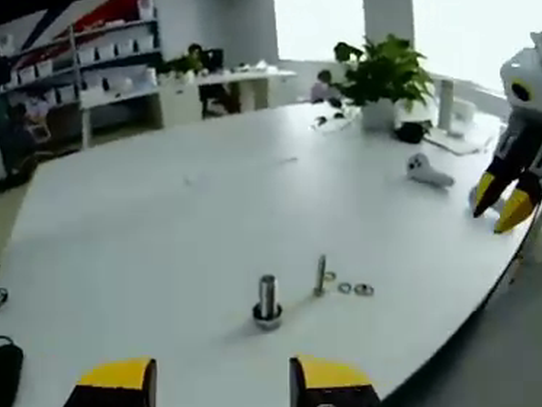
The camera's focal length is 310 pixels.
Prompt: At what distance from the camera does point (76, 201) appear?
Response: Around 25.8 inches.

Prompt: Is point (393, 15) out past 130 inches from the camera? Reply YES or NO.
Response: NO.

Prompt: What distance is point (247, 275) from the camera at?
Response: Around 16.8 inches.

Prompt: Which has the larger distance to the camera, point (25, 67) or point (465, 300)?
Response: Point (25, 67).

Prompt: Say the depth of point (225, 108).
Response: Around 175.8 inches.

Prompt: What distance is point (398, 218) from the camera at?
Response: Around 21.7 inches.

